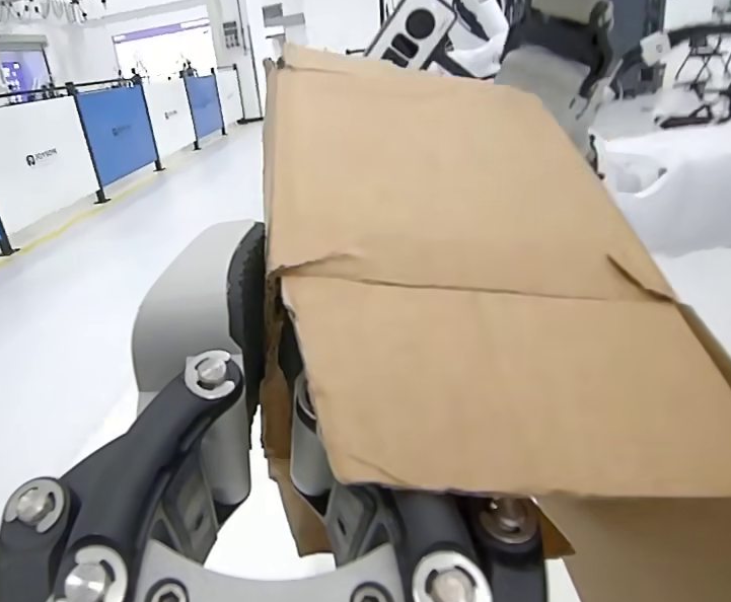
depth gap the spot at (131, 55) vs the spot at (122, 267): 15 ft
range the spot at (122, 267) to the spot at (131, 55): 21 ft
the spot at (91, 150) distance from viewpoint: 14 ft
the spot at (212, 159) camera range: 19 ft
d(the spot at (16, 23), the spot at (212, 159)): 15 ft
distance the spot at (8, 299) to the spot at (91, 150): 7 ft
